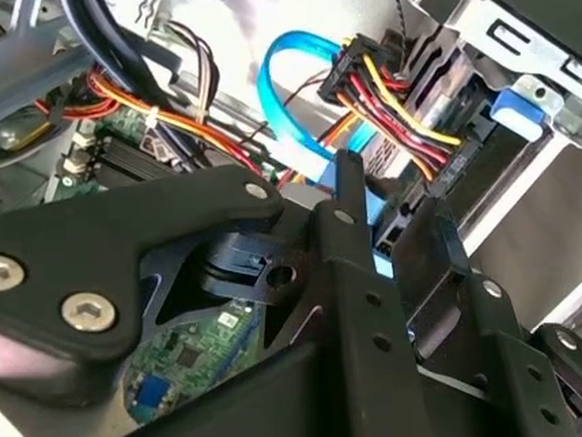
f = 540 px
**Question:** Verify: the surface at (240, 187) has smaller depth from the camera than the surface at (350, 411). Write 1 for yes and 0 for no.
**Answer:** 0

**Question:** farther from camera: the surface at (203, 165) or the surface at (52, 211)? Reply in plain English.
**Answer:** In this photo, of the surface at (203, 165) and the surface at (52, 211), the more distant one is the surface at (203, 165).

**Question:** Camera-to-surface at (337, 418) range? Round it. Reply in plain English.
**Answer:** The camera is separated from the surface at (337, 418) by 7 cm.

**Question:** The surface at (203, 165) to the surface at (539, 101), how far? Round it. Reply in plain English.
**Answer:** The segment joining the surface at (203, 165) and the surface at (539, 101) has a length of 17 cm.

**Question:** How far is the surface at (350, 411) to the surface at (135, 207)? Round it. Reply in plain English.
**Answer:** A straight line from the surface at (350, 411) to the surface at (135, 207) would be 5 cm long.

**Question:** How far away does the surface at (539, 101) sit from the point where this was shot? Round it. Reply in plain English.
**Answer:** In this image, the depth of the surface at (539, 101) is roughly 16 cm.

